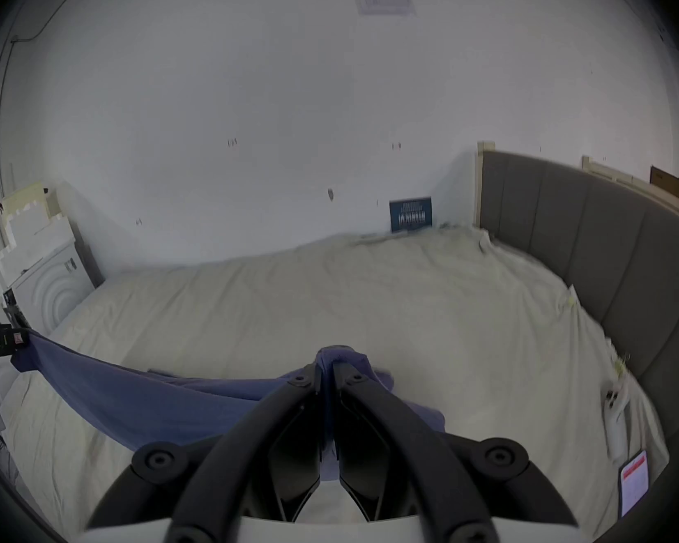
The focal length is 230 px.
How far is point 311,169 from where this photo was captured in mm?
805

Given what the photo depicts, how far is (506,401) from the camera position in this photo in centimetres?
25.6

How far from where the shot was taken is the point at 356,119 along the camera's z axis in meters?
0.716

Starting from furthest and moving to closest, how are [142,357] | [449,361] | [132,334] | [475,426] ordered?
1. [132,334]
2. [142,357]
3. [449,361]
4. [475,426]

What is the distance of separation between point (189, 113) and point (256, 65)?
0.321m

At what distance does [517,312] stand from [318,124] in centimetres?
82.1

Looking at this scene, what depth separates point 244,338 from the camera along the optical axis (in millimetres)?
476

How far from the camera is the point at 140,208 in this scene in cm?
83.2

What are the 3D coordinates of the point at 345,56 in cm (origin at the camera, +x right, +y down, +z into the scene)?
(2.8, -75.3, 59.1)

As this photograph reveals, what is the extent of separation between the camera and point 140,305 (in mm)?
651

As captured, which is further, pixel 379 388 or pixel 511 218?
pixel 511 218

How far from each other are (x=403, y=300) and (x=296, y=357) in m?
0.260

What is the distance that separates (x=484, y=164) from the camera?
0.678 meters

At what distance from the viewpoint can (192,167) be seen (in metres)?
0.766

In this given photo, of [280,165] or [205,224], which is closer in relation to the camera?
[280,165]

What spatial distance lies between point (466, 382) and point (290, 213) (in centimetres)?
80.8

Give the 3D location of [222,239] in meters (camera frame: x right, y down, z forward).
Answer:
(-0.510, -0.138, 0.929)

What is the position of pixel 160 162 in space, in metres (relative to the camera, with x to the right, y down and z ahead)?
(-0.772, -0.466, 0.737)

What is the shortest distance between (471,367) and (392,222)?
0.685 m

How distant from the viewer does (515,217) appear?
0.557 metres

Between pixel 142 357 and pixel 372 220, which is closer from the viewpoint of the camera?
pixel 142 357

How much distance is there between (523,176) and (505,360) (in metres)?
0.510

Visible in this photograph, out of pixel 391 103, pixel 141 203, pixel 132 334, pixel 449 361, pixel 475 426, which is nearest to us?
pixel 475 426
